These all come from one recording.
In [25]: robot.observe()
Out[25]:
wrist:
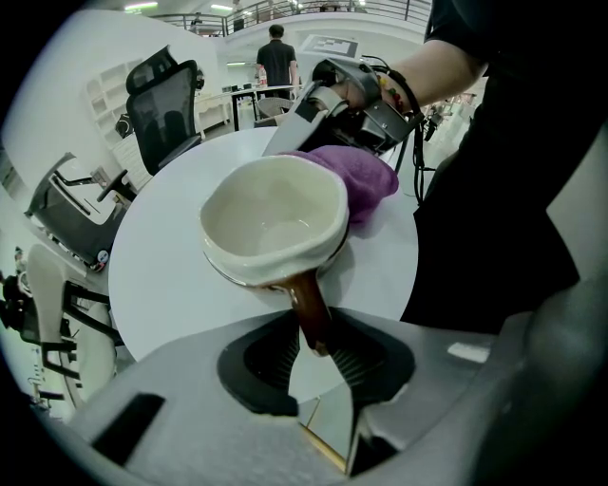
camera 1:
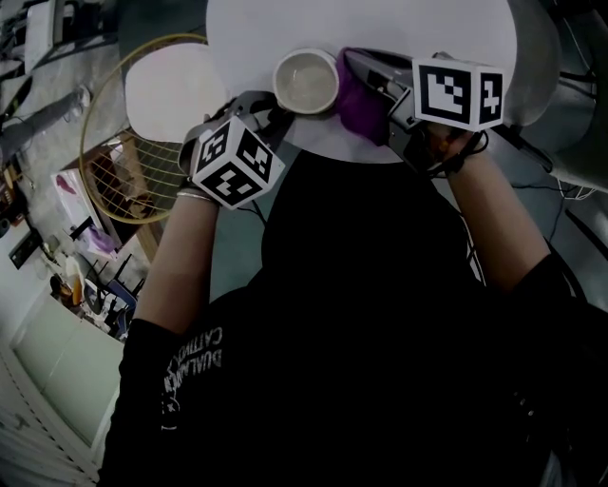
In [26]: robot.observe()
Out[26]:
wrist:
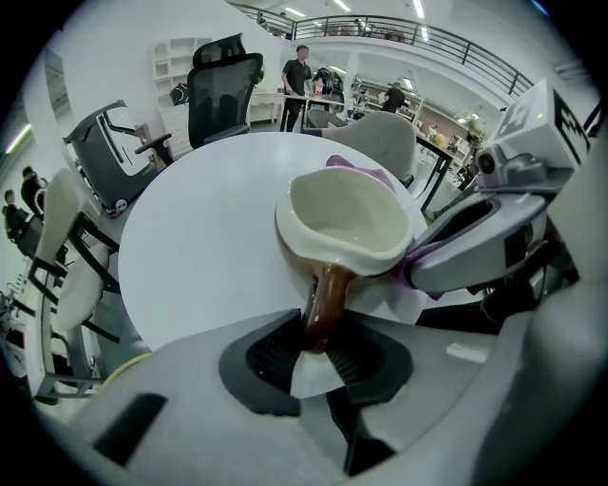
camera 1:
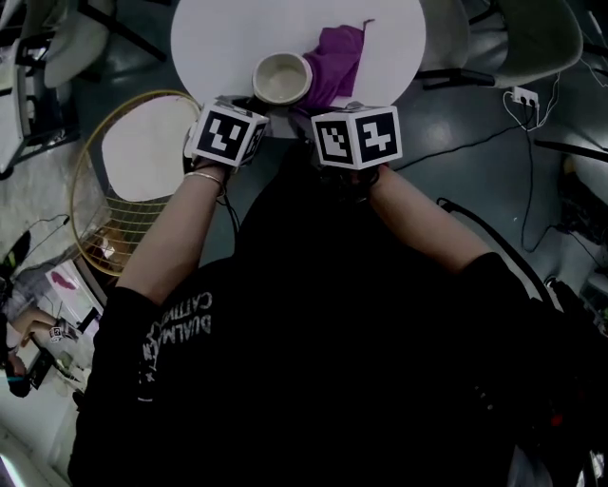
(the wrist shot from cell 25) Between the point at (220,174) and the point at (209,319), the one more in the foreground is the point at (209,319).
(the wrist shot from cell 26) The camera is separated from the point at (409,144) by 18.2 in.
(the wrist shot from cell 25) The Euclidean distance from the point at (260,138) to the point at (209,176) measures 6.4 in.
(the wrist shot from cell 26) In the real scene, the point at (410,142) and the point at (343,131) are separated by 12.6 in, point to point.
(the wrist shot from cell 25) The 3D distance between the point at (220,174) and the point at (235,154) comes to 2.8 in.
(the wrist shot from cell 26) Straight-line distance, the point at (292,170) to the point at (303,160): 1.9 in.
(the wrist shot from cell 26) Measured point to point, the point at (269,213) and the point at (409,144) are 25.5 in apart.
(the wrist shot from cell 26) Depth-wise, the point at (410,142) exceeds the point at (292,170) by 7.3 in.
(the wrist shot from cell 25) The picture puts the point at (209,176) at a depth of 8.2 in.
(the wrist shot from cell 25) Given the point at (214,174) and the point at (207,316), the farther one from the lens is the point at (214,174).
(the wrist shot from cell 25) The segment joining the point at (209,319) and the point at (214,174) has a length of 9.0 in.
